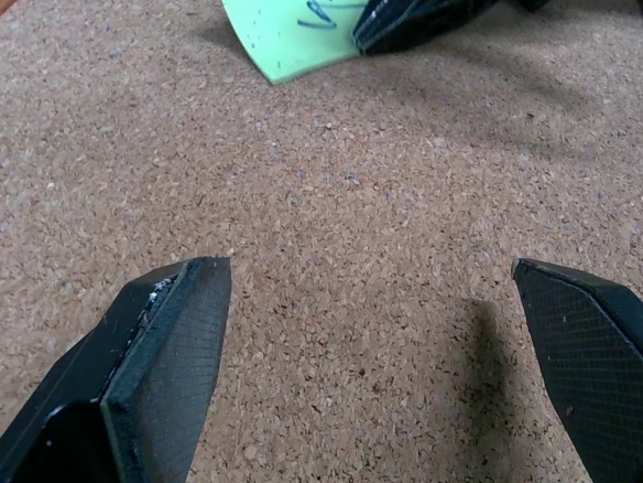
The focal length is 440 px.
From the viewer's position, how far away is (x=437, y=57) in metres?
0.167

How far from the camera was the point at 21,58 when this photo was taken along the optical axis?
0.157 meters

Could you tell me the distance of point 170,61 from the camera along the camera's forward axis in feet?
0.523

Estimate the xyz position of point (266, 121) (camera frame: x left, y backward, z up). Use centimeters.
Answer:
(1.8, -14.5, 4.0)

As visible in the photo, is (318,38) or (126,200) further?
(318,38)

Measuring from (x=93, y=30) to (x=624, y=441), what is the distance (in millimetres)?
204

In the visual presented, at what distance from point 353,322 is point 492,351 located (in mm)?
35

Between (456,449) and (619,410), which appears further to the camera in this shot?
(456,449)

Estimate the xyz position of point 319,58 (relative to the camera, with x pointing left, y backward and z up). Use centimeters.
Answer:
(0.1, -16.2, 6.9)

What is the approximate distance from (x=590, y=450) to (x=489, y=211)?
0.072 m

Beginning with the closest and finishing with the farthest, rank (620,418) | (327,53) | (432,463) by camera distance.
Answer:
(620,418) → (432,463) → (327,53)

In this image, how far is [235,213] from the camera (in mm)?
125

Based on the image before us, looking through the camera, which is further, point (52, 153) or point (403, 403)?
point (52, 153)

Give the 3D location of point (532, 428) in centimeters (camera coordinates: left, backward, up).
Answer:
(-4.8, -9.7, -4.2)

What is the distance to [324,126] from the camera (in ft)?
0.476

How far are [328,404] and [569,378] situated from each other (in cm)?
5.0

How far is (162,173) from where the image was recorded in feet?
0.432

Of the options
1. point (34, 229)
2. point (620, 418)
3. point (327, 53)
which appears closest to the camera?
point (620, 418)

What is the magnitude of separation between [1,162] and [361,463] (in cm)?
13.4

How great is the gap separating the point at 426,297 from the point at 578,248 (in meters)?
0.049

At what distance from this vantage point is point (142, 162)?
13.4 centimetres

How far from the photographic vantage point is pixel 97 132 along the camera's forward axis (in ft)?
0.458

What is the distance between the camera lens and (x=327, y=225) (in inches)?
4.89
